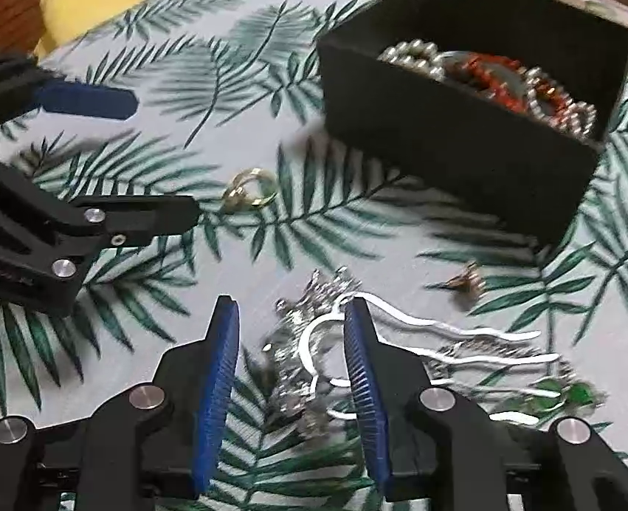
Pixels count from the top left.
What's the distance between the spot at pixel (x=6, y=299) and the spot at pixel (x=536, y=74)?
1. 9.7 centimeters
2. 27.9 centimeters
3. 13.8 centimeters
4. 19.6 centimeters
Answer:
2.
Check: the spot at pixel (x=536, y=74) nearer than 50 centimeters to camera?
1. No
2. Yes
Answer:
2.
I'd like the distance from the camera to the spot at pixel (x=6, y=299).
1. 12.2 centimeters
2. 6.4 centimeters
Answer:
1.
